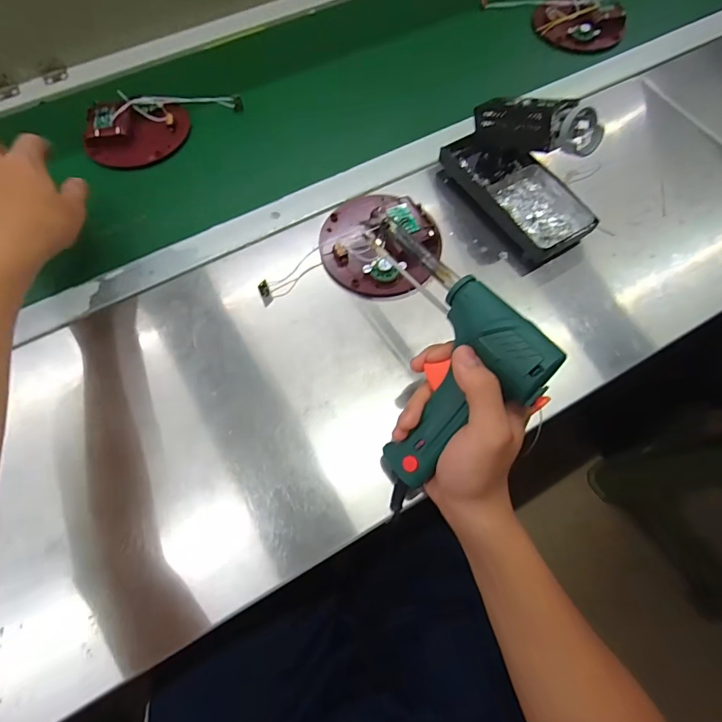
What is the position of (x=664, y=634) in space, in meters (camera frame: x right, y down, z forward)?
(0.760, 0.683, 1.049)

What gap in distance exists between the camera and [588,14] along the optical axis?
0.580 metres

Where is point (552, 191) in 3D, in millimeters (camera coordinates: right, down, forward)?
(206, -182, 451)

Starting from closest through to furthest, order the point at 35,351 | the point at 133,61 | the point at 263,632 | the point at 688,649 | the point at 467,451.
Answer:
1. the point at 467,451
2. the point at 263,632
3. the point at 133,61
4. the point at 35,351
5. the point at 688,649

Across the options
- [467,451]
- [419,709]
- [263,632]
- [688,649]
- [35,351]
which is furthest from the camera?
[688,649]

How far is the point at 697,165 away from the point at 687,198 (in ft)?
0.127

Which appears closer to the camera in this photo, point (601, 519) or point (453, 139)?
point (453, 139)

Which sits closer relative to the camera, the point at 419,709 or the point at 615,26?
the point at 419,709

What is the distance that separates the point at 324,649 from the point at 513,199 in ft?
1.637

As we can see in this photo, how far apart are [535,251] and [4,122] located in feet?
2.107

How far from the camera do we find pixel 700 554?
90.8cm

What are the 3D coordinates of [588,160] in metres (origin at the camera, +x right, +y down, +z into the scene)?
(0.269, -0.238, 0.496)

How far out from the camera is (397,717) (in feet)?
1.226

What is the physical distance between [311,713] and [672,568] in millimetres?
1004

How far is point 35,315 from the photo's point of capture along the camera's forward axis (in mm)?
411

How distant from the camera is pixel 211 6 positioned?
3.097 feet

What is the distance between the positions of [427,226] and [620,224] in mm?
226

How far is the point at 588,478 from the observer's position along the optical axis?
110.8cm

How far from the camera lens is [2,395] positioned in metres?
0.280

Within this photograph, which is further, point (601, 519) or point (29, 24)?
point (601, 519)

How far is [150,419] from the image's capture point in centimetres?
47.2

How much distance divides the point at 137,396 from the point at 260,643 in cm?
28.6

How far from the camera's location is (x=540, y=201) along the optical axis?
447 millimetres
